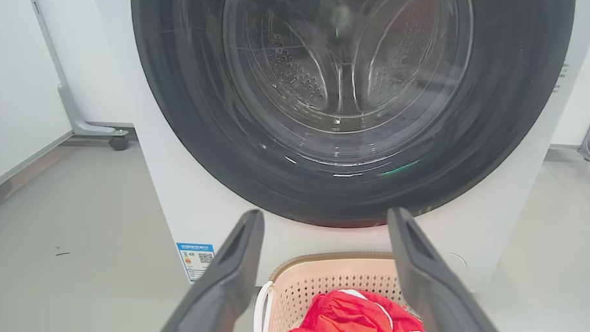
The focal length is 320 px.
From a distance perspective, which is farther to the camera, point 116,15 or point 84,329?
point 84,329

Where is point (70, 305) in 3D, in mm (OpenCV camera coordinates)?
(-366, 227, 524)

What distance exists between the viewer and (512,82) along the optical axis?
0.329 m

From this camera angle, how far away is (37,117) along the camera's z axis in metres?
0.965

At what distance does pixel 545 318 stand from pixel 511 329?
80 mm

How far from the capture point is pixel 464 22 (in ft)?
1.119

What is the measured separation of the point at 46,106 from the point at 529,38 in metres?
1.198

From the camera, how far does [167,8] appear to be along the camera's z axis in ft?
1.159

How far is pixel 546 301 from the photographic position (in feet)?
1.793

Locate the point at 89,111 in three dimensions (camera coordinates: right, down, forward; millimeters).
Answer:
(-660, -175, 1077)

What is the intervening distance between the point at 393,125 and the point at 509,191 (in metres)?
0.191

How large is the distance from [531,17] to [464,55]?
0.072 metres

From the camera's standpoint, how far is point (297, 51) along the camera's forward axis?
16.37 inches

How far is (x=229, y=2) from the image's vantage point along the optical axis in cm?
37.1

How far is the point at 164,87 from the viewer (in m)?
0.393

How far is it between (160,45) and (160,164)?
167mm

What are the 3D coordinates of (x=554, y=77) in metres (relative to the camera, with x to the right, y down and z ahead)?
(0.265, -0.091, 0.303)

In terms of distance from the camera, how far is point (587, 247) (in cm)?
64.8

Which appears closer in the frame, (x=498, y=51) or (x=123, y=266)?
(x=498, y=51)

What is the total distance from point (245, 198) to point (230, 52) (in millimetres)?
198
